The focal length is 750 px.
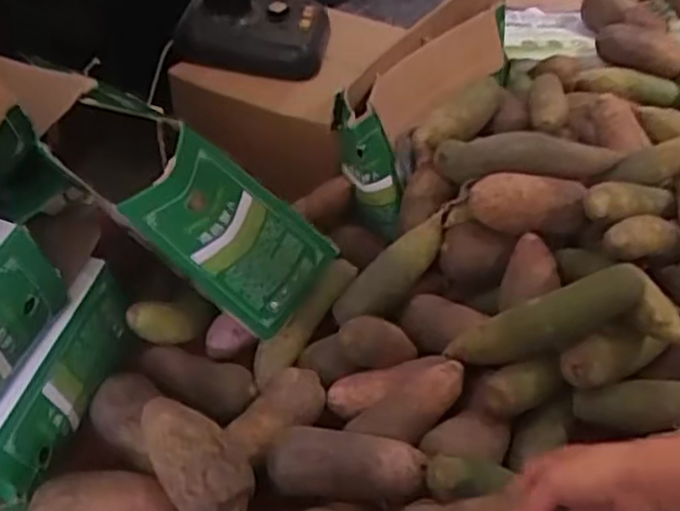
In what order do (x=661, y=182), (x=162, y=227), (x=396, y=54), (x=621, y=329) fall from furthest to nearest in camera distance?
(x=396, y=54) → (x=661, y=182) → (x=621, y=329) → (x=162, y=227)

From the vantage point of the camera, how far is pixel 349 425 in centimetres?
83.2

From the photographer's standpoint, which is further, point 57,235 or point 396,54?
point 396,54

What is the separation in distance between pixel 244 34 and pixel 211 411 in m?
0.646

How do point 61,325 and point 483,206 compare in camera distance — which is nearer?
point 61,325

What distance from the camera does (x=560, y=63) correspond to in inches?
49.30

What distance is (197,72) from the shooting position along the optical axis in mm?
1185

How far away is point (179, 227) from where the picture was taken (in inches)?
28.93

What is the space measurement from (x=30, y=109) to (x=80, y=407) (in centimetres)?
32.9

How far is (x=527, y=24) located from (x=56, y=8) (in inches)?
32.69

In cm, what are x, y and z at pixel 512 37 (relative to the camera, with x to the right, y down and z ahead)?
(30.7, -38.8, 136.7)

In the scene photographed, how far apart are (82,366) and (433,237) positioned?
0.455m

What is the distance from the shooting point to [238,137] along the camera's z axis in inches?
50.03

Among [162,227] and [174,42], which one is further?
[174,42]

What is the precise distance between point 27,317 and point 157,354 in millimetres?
208

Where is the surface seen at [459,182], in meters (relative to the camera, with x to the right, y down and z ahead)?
(0.158, -0.097, 1.006)

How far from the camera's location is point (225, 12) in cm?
120.1

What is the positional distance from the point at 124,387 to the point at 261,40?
0.648m

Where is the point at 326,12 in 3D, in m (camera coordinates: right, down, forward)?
(-0.024, -0.410, 1.276)

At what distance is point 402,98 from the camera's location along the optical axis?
122.4 centimetres

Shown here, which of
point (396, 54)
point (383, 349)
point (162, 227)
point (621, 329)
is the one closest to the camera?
point (162, 227)

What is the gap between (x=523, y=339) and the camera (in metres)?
0.820

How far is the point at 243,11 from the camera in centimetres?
120.8
